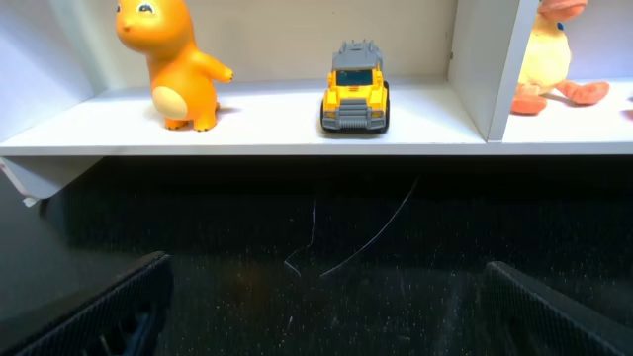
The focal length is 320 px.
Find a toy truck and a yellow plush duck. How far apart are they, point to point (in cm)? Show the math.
Toy truck: pixel (354, 105), depth ≈ 28.1 cm
Yellow plush duck: pixel (548, 53), depth ≈ 31.2 cm
Gap across the image ≈ 20.4 cm
Depth gap = 31.2 - 28.1 = 3.1 cm
Total distance = √(gap across the image² + depth gap²) = √(20.4² + 3.1²) = 20.6 cm
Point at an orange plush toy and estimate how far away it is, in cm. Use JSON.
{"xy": [154, 26], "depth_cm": 28.6}
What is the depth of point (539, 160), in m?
0.406
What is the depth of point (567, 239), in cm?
29.9
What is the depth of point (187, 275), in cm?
30.2
